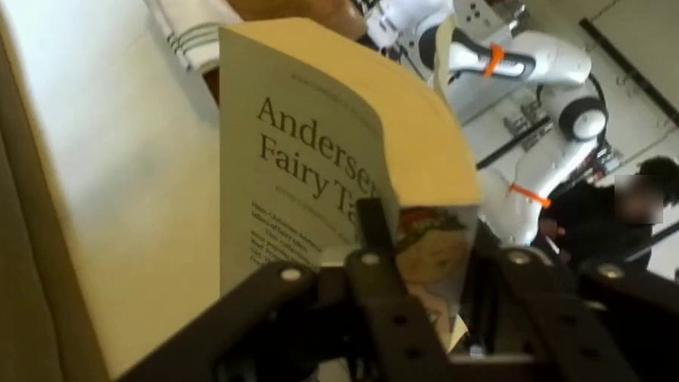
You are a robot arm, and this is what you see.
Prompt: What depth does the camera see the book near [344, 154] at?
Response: 175 mm

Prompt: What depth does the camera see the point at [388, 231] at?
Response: 145 mm

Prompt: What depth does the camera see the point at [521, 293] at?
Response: 111 mm

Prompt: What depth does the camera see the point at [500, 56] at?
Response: 1069 mm

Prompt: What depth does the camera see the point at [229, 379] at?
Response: 97 mm

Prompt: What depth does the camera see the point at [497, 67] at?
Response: 1066 mm

